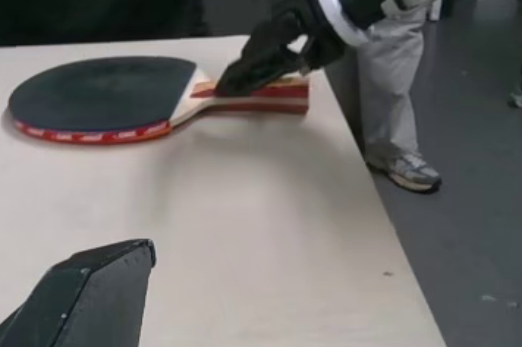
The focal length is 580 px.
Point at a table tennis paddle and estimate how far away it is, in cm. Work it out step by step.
Position in the image: (123, 98)
Edge pixels: (9, 109), (307, 86)
Apparent span = √((307 - 9)² + (109 - 86)²) = 299 px
Real span ≈ 24.2 cm
Distance from the camera = focal length · real span / apparent span = 580 · 24.2 / 299 = 46.9 cm
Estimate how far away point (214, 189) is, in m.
0.384
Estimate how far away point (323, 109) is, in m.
0.483
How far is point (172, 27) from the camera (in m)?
0.821
